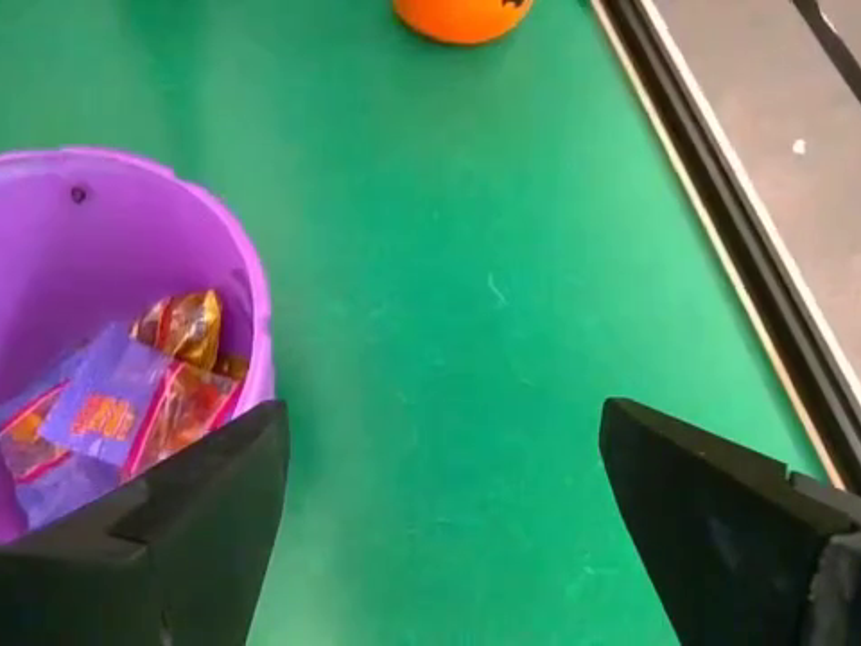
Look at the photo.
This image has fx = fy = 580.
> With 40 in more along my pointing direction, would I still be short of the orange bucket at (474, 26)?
Nope
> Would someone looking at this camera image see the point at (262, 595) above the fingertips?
Nope
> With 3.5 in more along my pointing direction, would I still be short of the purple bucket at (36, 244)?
Yep
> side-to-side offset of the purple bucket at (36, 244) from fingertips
Left 0.19 m
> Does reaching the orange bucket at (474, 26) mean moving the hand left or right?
Right
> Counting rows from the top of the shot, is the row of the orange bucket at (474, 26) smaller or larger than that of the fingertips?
Smaller
